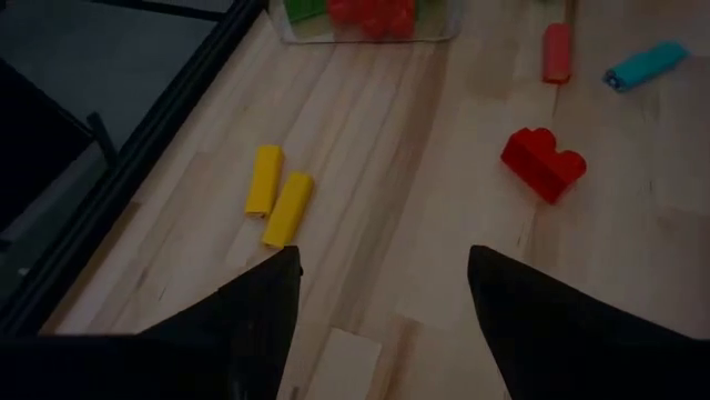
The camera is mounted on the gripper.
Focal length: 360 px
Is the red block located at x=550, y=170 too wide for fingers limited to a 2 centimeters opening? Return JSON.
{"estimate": true}
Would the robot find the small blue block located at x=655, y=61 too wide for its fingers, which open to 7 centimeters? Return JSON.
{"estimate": false}
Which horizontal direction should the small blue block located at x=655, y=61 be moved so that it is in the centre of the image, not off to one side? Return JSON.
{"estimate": "left"}
